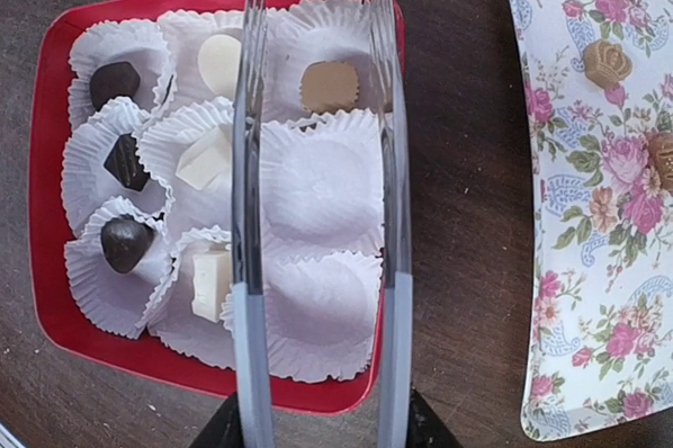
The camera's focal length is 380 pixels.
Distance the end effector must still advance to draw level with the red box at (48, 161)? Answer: The gripper's remaining advance to be level with the red box at (48, 161) is 107 millimeters.
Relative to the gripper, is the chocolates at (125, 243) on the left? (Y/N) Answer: Y
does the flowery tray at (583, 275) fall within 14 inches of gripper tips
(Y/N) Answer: Y
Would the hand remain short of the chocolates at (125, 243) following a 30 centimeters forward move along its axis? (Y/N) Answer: N
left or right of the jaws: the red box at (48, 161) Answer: For alignment with the red box at (48, 161), the direction of travel is left.
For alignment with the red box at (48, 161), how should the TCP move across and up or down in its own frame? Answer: To center the red box at (48, 161) on the tool axis, the gripper moves 152 millimeters left and 38 millimeters up.
